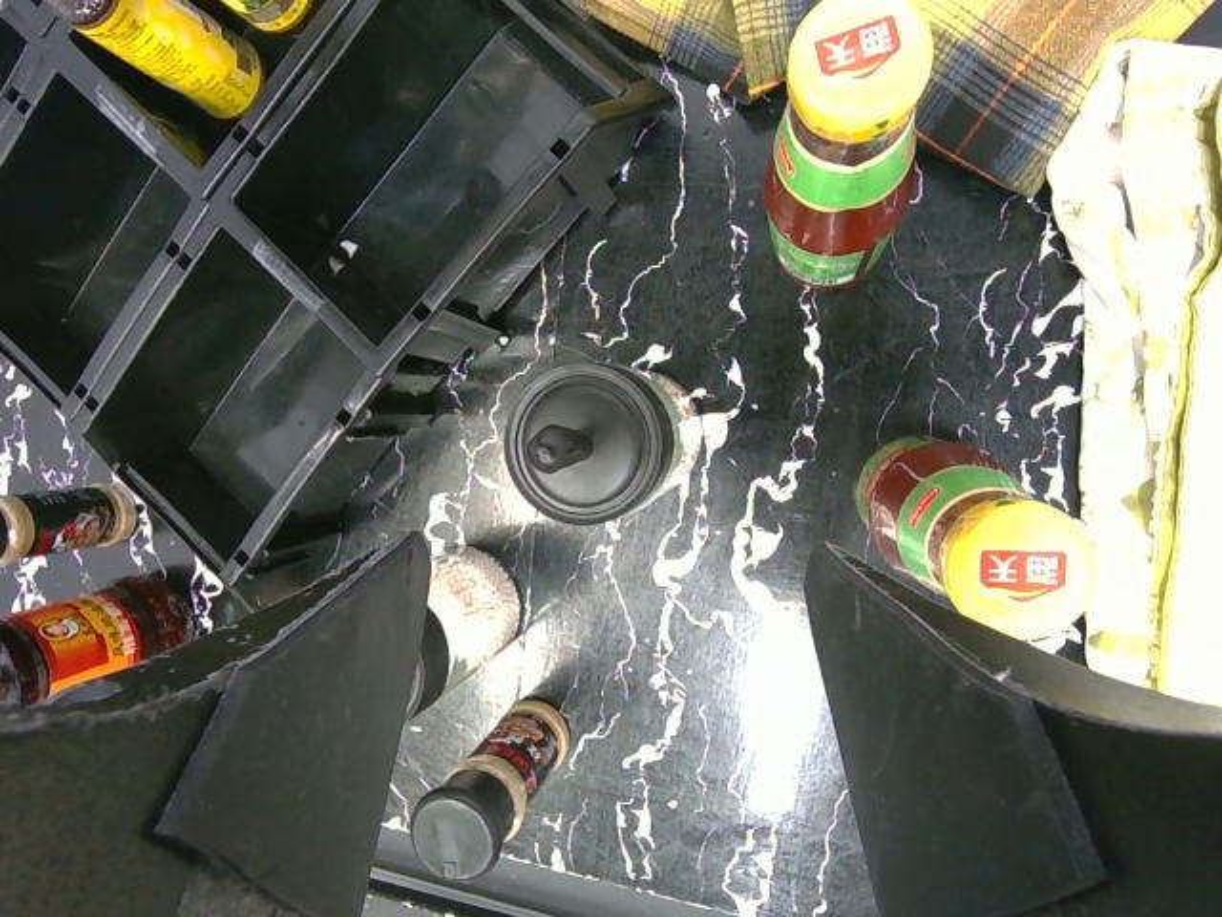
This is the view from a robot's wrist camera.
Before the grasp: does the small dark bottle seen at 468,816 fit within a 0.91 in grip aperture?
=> no
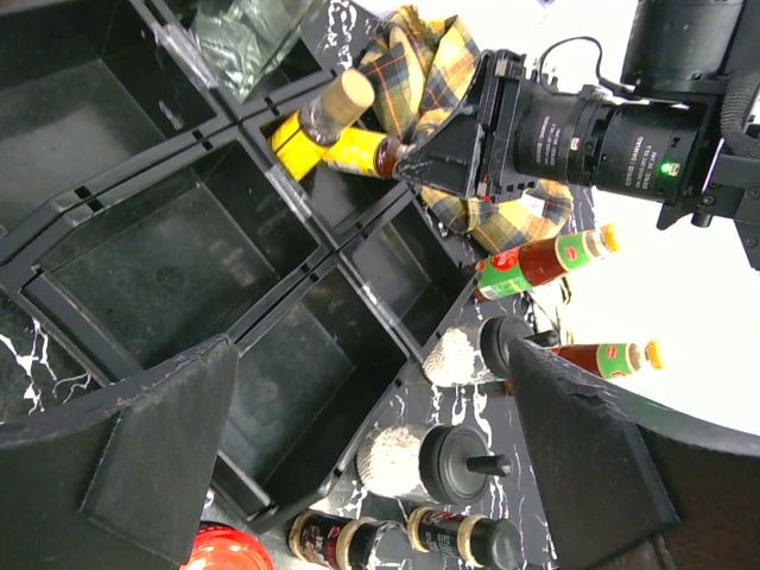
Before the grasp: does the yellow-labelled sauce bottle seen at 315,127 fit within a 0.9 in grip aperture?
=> no
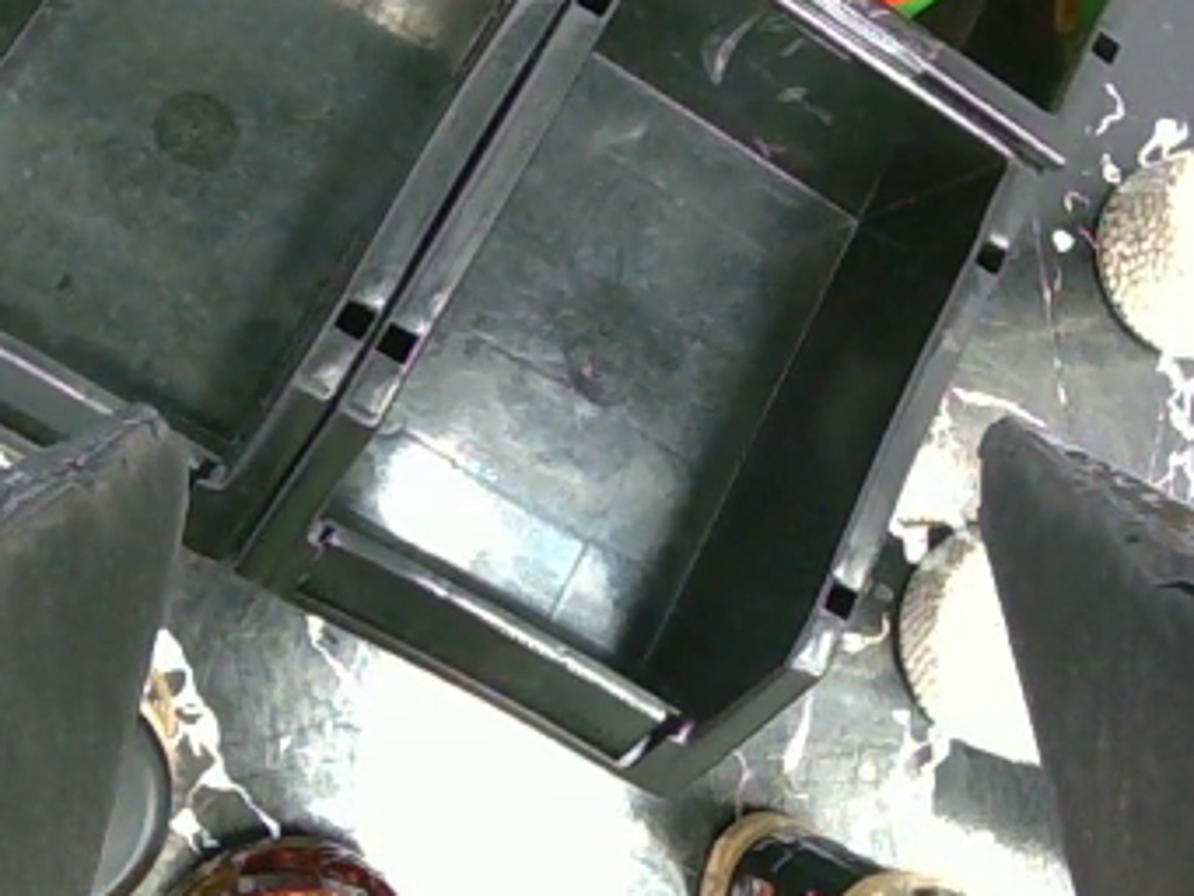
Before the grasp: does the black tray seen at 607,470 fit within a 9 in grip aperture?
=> yes
